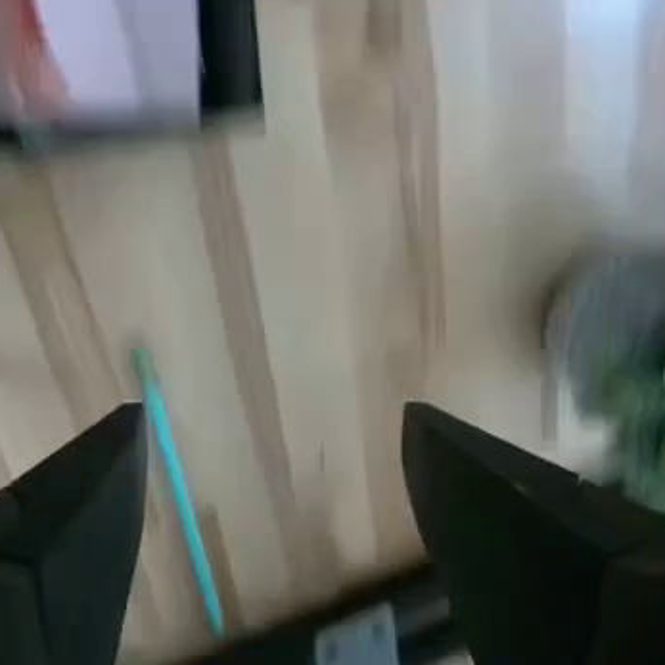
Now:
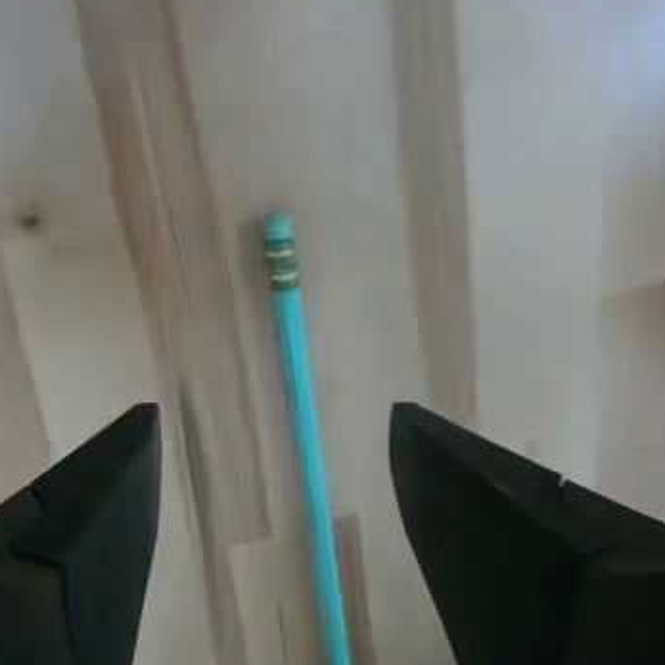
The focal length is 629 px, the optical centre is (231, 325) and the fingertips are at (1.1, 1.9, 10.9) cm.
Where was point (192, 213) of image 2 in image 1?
[90, 352]
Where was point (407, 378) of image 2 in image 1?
[236, 424]
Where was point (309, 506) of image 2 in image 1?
[181, 505]
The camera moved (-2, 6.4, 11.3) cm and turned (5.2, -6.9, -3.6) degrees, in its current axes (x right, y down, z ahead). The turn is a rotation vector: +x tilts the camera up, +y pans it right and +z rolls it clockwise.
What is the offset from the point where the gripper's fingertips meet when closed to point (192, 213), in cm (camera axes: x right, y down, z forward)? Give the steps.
Same point in image 1: (90, 352)
Lens distortion: small
With the camera's turn undone = (90, 352) rotated by (-5.2, 6.9, 3.6) degrees = (164, 402)
Disparity in y = 402 - 213 = 189 px
Pixels from centre = 402 - 325 = 77 px
Depth = (focal length · move down - pixels from centre · move ahead) / disparity = (629 · 6.4 - 77 · 11.3) / 189 = (4025.6 - 870.1) / 189 = 3155.5 / 189 = 16.7 cm
Right of the camera = (x - centre x) · depth / focal length = (192 - 231) · 16.7 / 629 = -1.0 cm
Down from the camera = (y - centre y) · depth / focal length = (213 - 325) · 16.7 / 629 = -3.0 cm
From the fingertips = (right, down, depth) - fingertips = (-1.0, -3.0, 16.7) - (1.1, 1.9, 10.9) = (-2.1, -4.9, 5.8) cm
Between the fingers? no
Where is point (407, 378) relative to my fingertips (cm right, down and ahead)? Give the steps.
Same point in image 1: (236, 424)
Lens distortion: small
With the camera's turn undone = (236, 424) rotated by (-5.2, 6.9, 3.6) degrees = (305, 487)
Disparity in y = 487 - 378 = 109 px
Pixels from centre = 487 - 325 = 162 px
Depth = (focal length · move down - pixels from centre · move ahead) / disparity = (629 · 6.4 - 162 · 11.3) / 109 = (4025.6 - 1830.6) / 109 = 2195 / 109 = 20.1 cm
Right of the camera = (x - centre x) · depth / focal length = (407 - 231) · 20.1 / 629 = 5.6 cm
Down from the camera = (y - centre y) · depth / focal length = (378 - 325) · 20.1 / 629 = 1.7 cm
From the fingertips = (right, down, depth) - fingertips = (5.6, 1.7, 20.1) - (1.1, 1.9, 10.9) = (4.5, -0.2, 9.2) cm
Between the fingers? no
